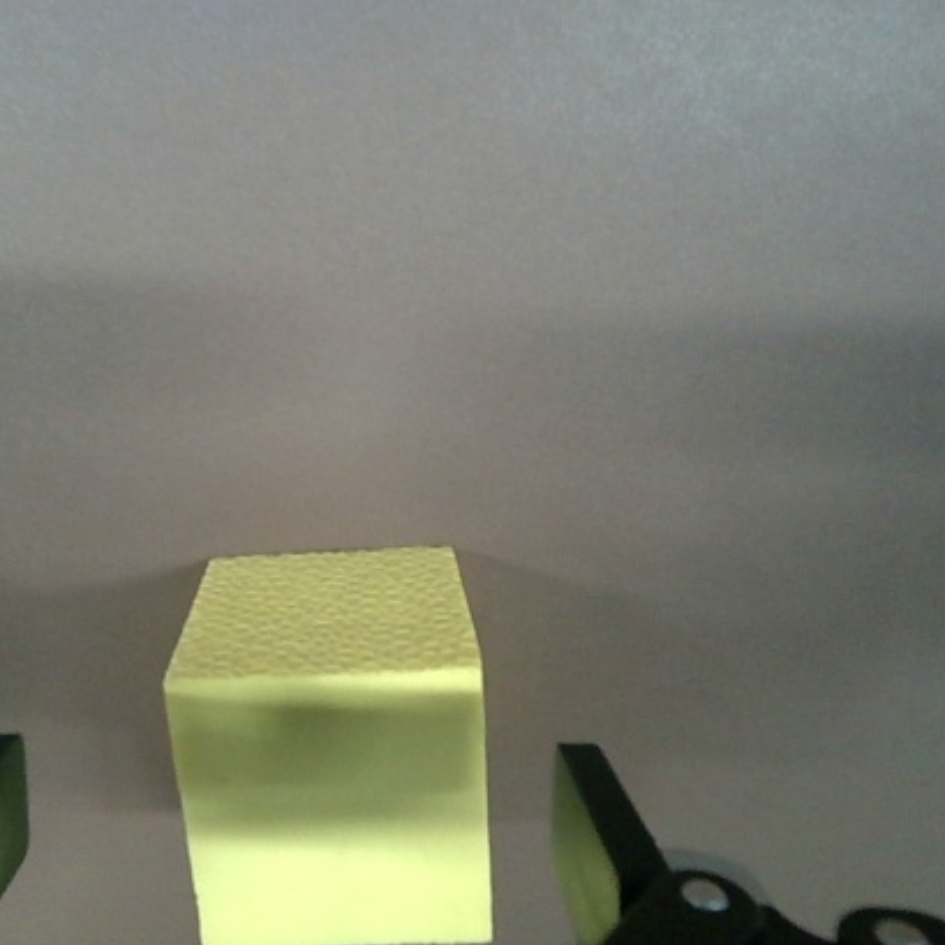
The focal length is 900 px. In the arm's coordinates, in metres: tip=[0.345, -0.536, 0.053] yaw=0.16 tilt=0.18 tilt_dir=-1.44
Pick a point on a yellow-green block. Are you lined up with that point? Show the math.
Yellow-green block: at (336, 745)
Where the gripper would land: (291, 780)
Error right in the image ≈ 0.008 m
Error up in the image ≈ 0.007 m
Image right, in the arm's axes = (cos(yaw), sin(yaw)) = (cos(0.16), sin(0.16)) = (0.987, 0.159)
Image up, in the arm's axes = (-sin(yaw), cos(yaw)) = (-0.159, 0.987)
Move = error right × image right + error up × image up = 0.008 × (0.987, 0.159) + 0.007 × (-0.159, 0.987) = (0.007, 0.008) m
Goal = tip + move = (0.345, -0.536) + (0.007, 0.008) = (0.352, -0.528) m
Distance to move = √(0.007² + 0.008²) = 0.011 m
Lined up (within 0.02 m)? 0.011 < 0.02, so yes
